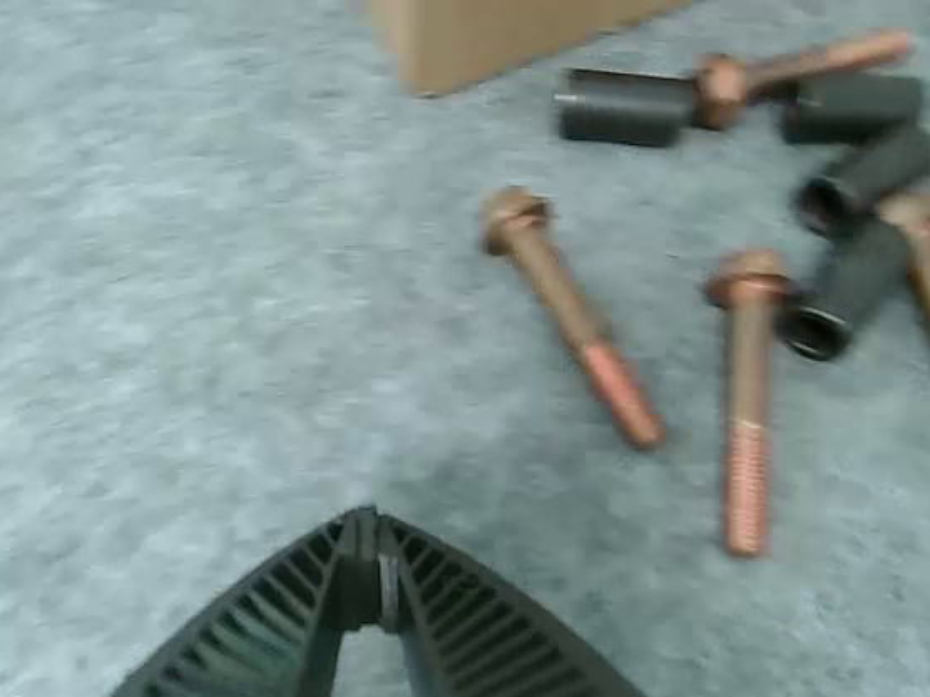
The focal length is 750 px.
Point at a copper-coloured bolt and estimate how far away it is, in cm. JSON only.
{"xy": [750, 283], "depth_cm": 18.4}
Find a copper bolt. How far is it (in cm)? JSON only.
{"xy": [516, 216], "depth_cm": 19.3}
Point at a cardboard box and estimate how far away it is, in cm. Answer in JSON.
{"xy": [449, 42], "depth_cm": 21.0}
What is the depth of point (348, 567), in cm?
11.5
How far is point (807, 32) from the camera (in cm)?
23.7
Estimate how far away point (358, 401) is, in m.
0.19
